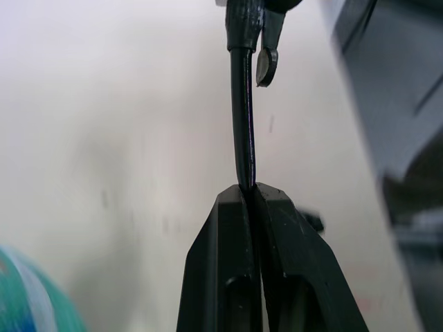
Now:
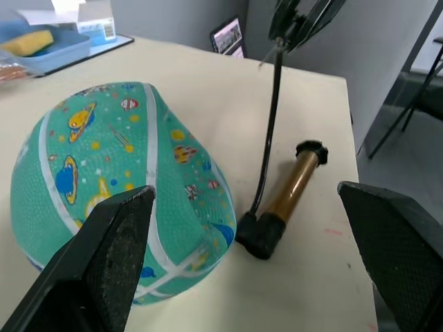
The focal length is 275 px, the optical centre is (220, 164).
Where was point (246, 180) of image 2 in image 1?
[182, 230]
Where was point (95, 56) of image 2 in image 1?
out of view
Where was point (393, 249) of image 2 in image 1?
on the gripper
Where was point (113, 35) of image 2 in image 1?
out of view
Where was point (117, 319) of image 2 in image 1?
on the gripper
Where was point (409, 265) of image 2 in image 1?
on the gripper
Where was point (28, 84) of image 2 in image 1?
out of view
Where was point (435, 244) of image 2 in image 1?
on the gripper
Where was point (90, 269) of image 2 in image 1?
on the gripper
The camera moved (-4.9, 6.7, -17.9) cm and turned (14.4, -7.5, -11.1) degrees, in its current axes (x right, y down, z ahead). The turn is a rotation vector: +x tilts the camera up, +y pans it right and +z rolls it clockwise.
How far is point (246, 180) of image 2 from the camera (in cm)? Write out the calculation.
Match in image 1: (182, 230)
Lens distortion: small
With the camera's turn undone = (182, 230) rotated by (-14.4, 7.5, 11.1) degrees = (196, 302)
Disparity in y = 302 - 180 = 122 px
Pixels from centre = 302 - 164 = 138 px
Depth = (focal length * move down - pixels from centre * move ahead) / disparity = (275 * 6.7 - 138 * (-17.9)) / 122 = (1842.5 - (-2470.2)) / 122 = 4312.7 / 122 = 35.4 cm
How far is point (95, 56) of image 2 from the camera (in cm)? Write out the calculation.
Match in image 1: out of view, so can't triangulate
Estimated depth ≈ 63.0 cm
